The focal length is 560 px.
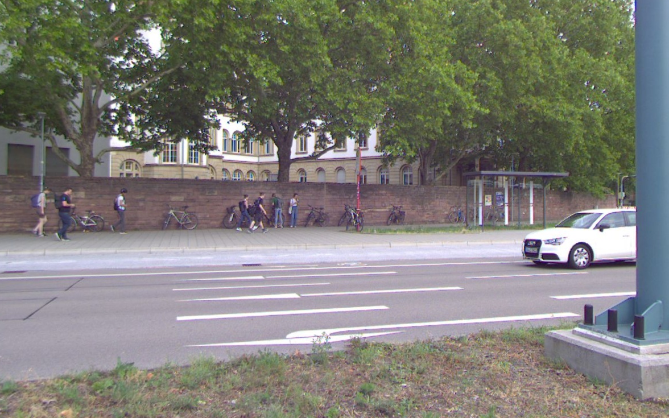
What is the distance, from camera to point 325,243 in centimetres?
1916

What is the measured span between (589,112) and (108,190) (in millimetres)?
29230

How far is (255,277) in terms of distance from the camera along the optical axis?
11271 millimetres

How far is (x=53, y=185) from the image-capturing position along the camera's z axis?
2265cm

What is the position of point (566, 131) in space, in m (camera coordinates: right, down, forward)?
(13.81, -4.43, 33.02)

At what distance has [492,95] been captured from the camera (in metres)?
28.6

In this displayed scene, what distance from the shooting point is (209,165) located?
6154 cm

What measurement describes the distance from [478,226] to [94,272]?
1697cm

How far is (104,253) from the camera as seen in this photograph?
16.3 meters

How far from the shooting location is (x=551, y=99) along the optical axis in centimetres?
3216

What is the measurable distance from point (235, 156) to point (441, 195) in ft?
129

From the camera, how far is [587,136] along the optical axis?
43.4 meters

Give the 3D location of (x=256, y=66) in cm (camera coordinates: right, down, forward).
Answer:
(-279, -490, 1989)

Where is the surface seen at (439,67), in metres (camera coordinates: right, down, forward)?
(4.48, -5.80, 23.60)

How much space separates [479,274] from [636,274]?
22.8ft

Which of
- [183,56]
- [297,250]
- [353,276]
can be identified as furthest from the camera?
[183,56]

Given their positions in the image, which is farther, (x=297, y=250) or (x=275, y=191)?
(x=275, y=191)

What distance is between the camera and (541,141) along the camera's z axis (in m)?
40.7

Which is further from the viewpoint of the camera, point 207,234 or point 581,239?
point 207,234

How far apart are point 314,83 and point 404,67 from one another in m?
4.23

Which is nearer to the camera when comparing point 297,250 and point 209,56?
point 297,250

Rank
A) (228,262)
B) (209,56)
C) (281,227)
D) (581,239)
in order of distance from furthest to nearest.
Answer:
(281,227), (209,56), (228,262), (581,239)

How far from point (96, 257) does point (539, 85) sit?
28.3m
